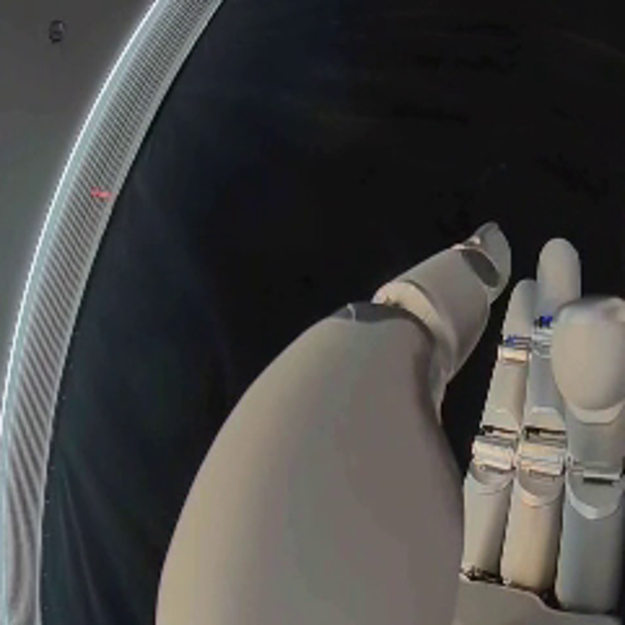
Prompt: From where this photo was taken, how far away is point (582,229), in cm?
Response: 46.9

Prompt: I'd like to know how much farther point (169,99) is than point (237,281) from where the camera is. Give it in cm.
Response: 44.3

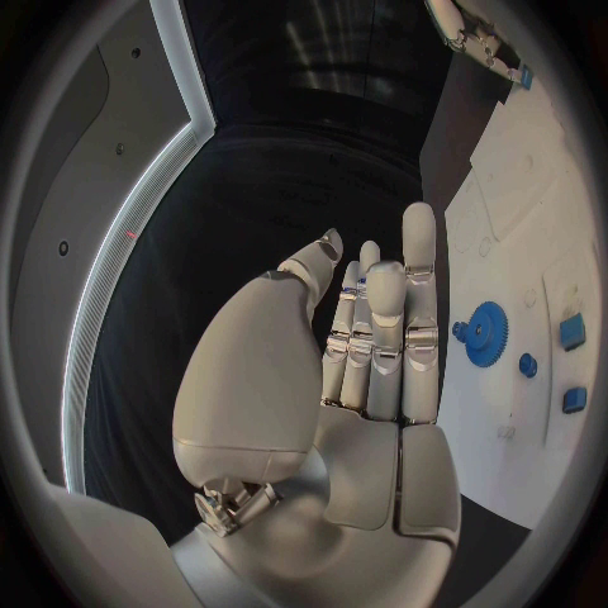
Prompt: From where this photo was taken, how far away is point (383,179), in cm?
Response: 74.3

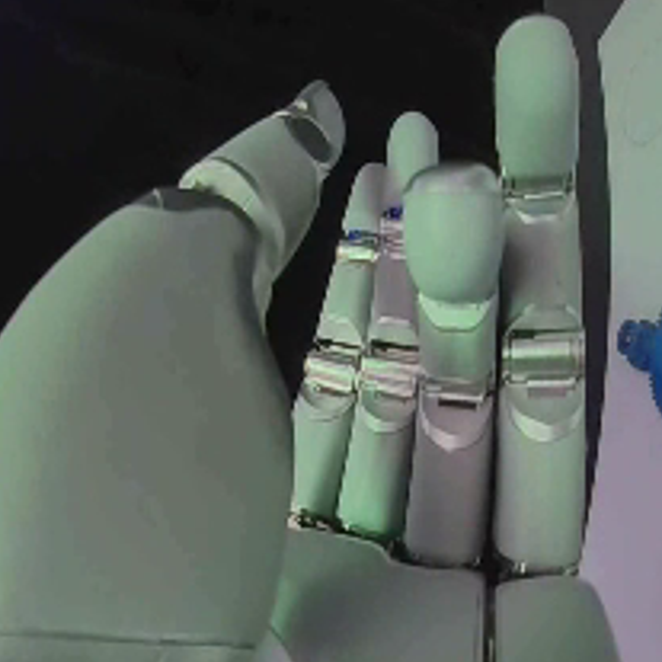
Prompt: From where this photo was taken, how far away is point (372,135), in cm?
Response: 65.5

